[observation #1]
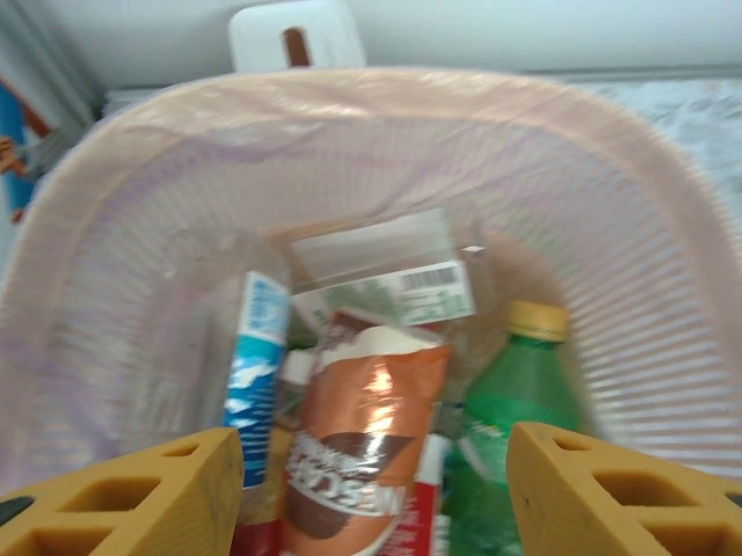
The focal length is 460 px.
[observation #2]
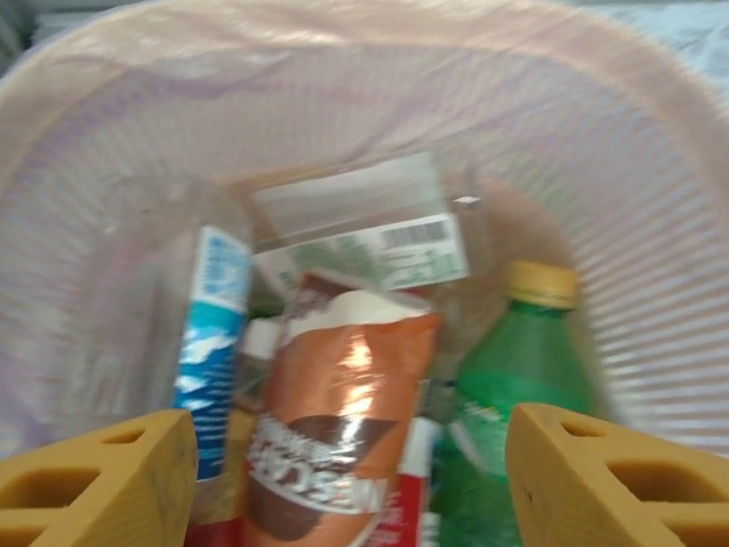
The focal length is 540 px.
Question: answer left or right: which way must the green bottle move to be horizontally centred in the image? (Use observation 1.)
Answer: left

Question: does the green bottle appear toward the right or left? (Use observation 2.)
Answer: right

